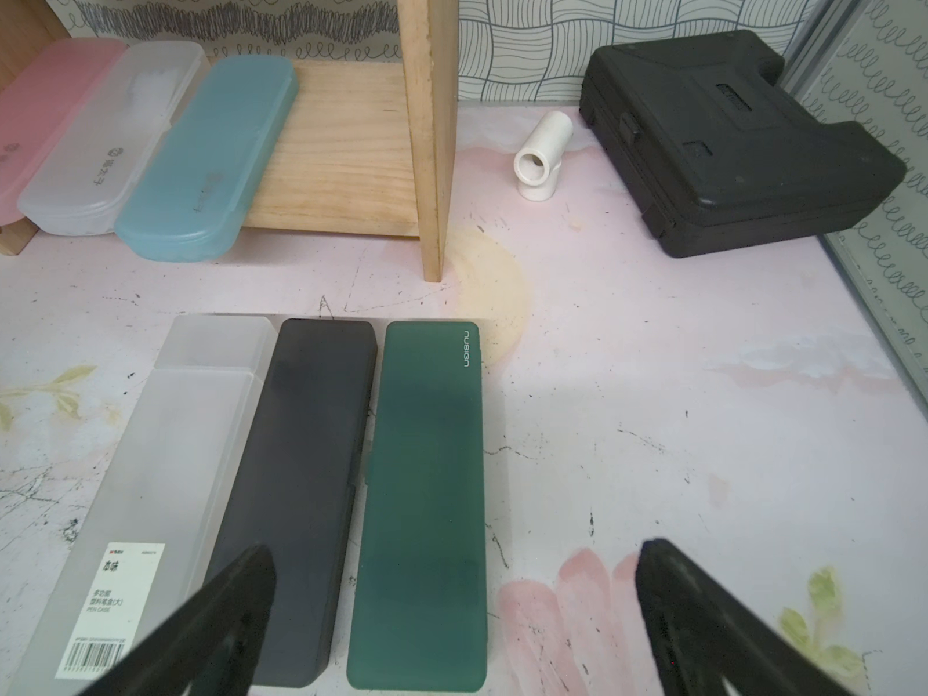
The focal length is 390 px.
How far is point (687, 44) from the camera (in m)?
0.405
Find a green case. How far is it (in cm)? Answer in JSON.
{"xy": [420, 610], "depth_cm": 19.9}
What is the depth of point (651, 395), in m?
0.286
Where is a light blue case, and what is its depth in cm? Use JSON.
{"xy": [180, 218], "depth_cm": 25.7}
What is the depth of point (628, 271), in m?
0.343
